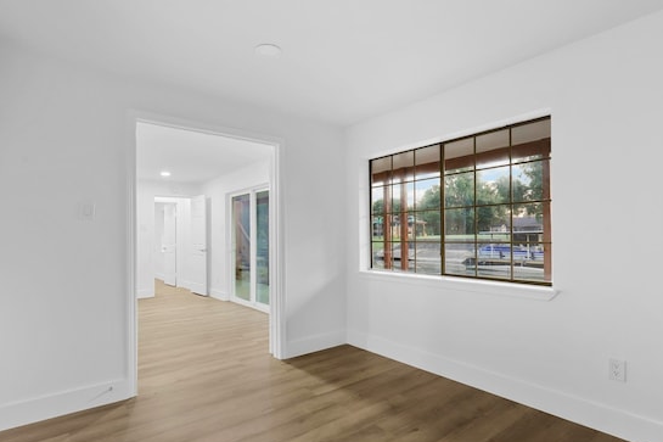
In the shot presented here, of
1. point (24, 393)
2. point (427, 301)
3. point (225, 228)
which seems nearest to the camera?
point (24, 393)

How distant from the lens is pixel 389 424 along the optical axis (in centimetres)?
244

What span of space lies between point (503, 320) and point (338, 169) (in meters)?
2.27

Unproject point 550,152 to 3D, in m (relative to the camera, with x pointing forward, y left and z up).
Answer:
(2.85, -1.61, 0.50)

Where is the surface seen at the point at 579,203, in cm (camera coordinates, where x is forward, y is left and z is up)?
(255, -163, 11)

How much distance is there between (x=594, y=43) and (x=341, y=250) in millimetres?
2775

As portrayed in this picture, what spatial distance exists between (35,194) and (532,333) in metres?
3.58

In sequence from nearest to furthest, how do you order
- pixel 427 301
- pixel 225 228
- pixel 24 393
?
pixel 24 393 → pixel 427 301 → pixel 225 228

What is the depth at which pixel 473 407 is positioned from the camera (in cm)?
270

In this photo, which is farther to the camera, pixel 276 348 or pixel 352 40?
pixel 276 348

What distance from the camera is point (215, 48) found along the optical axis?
99.5 inches

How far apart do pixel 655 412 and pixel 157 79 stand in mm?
4002

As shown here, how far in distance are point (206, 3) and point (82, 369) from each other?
2548 mm

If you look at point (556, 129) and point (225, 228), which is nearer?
point (556, 129)

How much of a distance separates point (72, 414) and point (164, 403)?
590 millimetres

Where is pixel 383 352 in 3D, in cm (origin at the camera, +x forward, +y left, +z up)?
(381, -52, -133)

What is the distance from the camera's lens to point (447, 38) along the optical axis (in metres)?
2.48

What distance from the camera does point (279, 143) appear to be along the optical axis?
12.4ft

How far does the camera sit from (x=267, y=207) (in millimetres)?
6254

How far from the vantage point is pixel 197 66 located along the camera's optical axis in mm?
2775

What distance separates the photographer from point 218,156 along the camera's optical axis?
18.4 feet

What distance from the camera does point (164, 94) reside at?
310cm

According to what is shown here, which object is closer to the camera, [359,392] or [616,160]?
[616,160]
